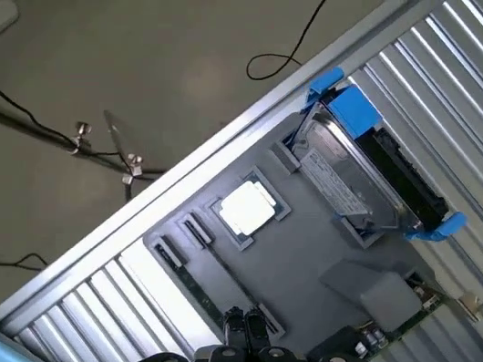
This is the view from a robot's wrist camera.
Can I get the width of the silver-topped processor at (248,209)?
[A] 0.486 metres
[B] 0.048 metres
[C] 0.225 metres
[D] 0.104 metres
B
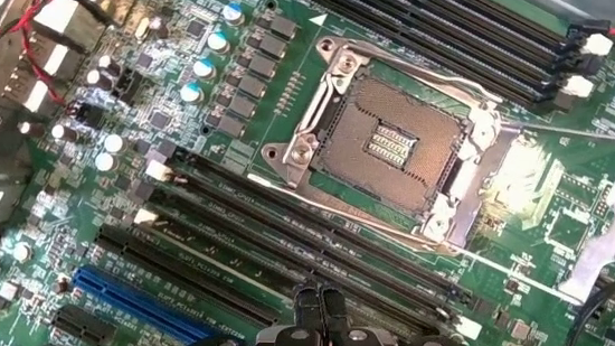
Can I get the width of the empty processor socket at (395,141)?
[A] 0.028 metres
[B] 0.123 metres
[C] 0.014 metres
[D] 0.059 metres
D
